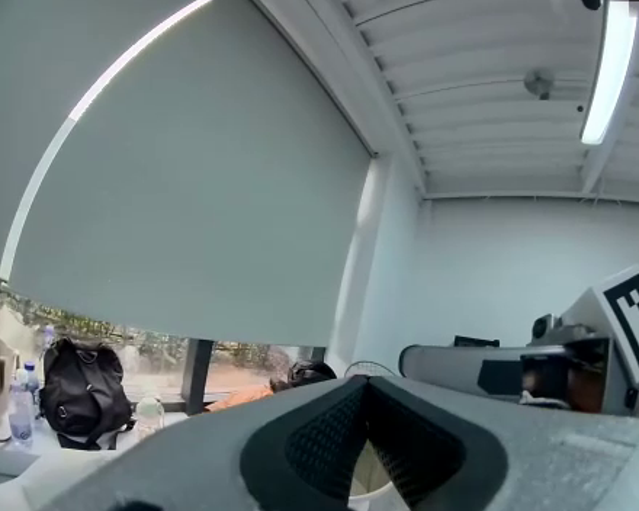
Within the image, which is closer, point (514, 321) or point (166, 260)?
point (166, 260)

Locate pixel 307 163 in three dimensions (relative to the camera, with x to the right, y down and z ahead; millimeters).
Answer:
(-93, -598, 1398)

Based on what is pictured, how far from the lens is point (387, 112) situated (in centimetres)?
164.2

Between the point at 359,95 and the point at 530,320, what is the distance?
8.628 ft

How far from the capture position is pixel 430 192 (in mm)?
2556

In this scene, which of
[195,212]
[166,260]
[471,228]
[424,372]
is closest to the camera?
[424,372]

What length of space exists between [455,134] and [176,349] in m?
2.80

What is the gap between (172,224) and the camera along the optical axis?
841 mm

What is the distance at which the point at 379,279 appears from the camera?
1762mm

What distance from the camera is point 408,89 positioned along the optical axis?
1.57 m

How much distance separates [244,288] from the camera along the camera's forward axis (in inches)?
43.02

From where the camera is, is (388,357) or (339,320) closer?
(339,320)

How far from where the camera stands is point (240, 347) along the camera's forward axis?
143.1cm

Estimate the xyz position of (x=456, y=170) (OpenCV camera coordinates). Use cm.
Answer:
(162.2, -107.5, 225.5)

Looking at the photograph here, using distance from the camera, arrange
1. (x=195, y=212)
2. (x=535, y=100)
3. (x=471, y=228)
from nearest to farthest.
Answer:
(x=195, y=212) → (x=535, y=100) → (x=471, y=228)

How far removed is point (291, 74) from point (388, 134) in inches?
41.32

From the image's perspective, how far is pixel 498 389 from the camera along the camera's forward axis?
0.272 feet

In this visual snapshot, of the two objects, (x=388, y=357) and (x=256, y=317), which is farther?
(x=388, y=357)

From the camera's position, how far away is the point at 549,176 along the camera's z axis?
1621mm

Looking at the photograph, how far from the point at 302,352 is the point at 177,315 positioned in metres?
1.14

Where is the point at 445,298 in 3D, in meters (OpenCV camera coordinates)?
(1.352, 0.466, 2.100)

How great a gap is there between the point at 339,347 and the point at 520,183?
2.72 metres

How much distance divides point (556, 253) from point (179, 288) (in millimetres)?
3104
